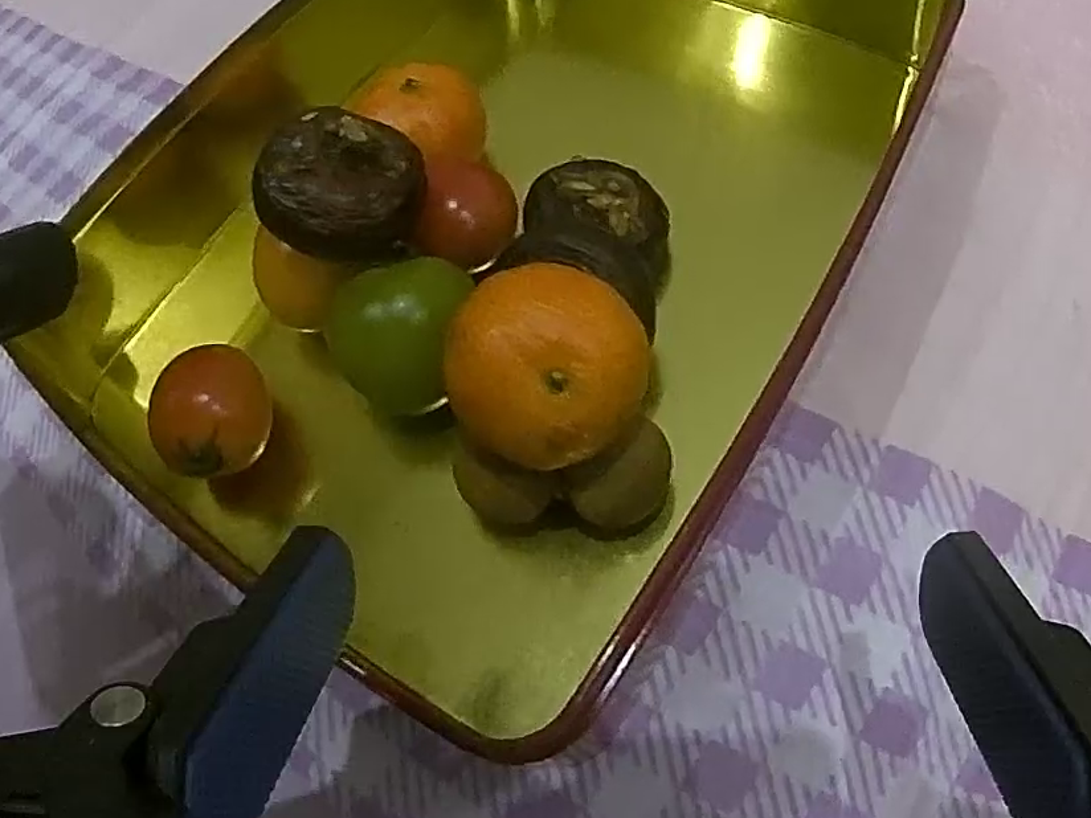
<question>Is the breadth of the large orange at (546,354) smaller than 3 inches? True or false?</question>
<answer>True.</answer>
<question>Estimate depth: the green fruit at (383,330). I need it in inches. Just the number.</question>
<answer>6.9</answer>
<question>Could you work out the distance between the red tomato-like fruit at (207,413) and the large orange at (546,354)? I need it in inches. Just the number.</question>
<answer>3.4</answer>
